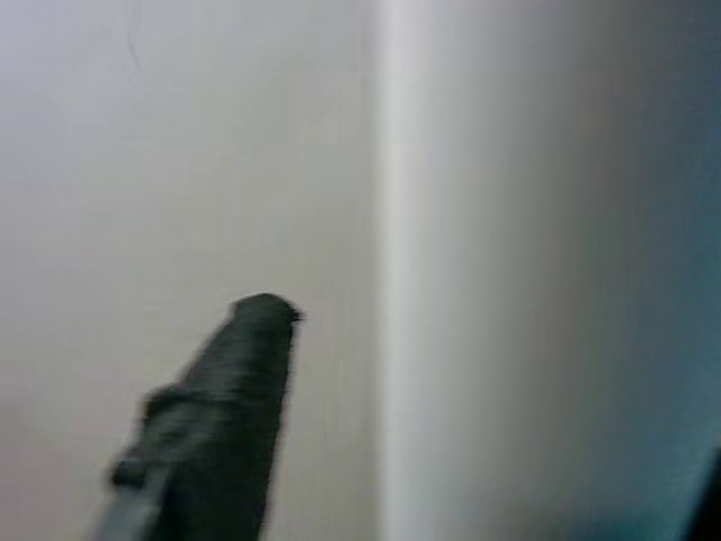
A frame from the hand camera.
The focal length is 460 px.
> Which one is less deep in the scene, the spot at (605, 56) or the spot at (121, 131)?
spot at (605, 56)
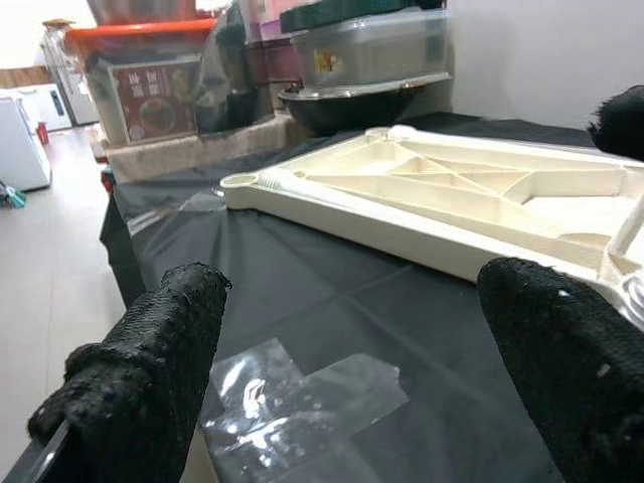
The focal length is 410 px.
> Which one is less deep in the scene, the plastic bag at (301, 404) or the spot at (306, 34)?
plastic bag at (301, 404)
